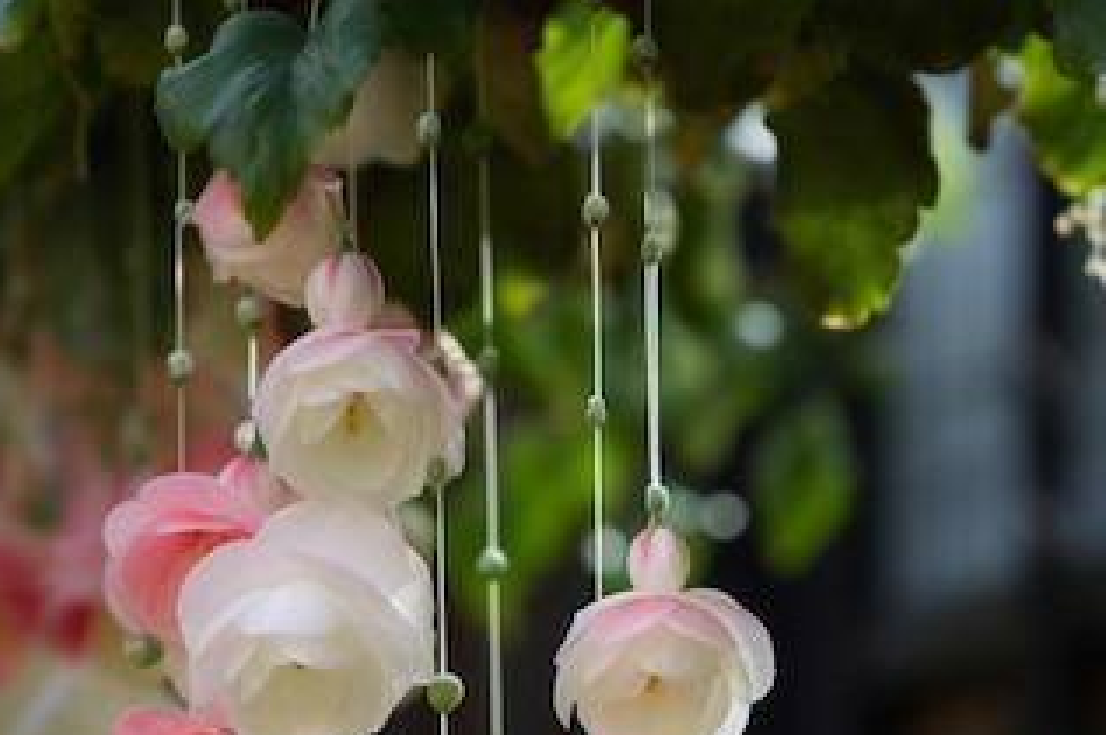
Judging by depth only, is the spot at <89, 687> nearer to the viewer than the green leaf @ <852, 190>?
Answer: no
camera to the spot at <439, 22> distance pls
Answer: 120 centimetres
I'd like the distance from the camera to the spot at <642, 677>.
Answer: 114 centimetres
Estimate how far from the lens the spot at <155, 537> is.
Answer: 120 centimetres
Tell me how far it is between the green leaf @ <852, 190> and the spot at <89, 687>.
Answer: 41 centimetres
